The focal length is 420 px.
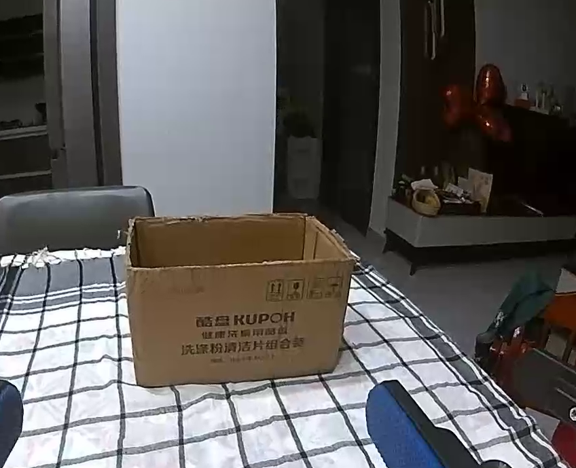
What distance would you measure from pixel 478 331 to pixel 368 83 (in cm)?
191.0

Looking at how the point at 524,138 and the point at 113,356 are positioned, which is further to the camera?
the point at 524,138

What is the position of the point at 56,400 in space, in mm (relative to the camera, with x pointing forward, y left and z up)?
(378, 247, -183)

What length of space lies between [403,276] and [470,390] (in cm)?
211.3

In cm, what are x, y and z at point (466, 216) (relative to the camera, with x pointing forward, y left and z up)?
(256.1, -117.6, 12.9)

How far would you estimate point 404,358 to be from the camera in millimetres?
524

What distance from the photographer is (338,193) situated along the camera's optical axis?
11.803 feet

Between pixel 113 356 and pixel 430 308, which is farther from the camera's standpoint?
pixel 430 308

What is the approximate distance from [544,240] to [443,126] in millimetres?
1302

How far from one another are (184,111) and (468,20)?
2.284 m

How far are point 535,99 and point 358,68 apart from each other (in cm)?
151.7

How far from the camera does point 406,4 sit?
7.750 feet

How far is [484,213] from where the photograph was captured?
2641 mm

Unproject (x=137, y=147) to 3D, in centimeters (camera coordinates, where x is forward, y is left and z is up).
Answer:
(146.0, 54.8, 33.2)

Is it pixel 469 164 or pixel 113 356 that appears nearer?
pixel 113 356

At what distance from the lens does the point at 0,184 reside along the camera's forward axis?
2896 millimetres

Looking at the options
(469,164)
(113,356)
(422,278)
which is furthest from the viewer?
(469,164)

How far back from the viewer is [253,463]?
13.57 inches

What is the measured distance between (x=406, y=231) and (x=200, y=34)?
1.756m

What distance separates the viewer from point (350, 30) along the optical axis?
10.105 ft

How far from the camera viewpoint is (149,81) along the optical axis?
1.389 metres

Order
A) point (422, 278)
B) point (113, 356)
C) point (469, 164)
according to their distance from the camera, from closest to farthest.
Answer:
point (113, 356) → point (422, 278) → point (469, 164)

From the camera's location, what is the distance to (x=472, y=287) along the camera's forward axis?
97.06 inches
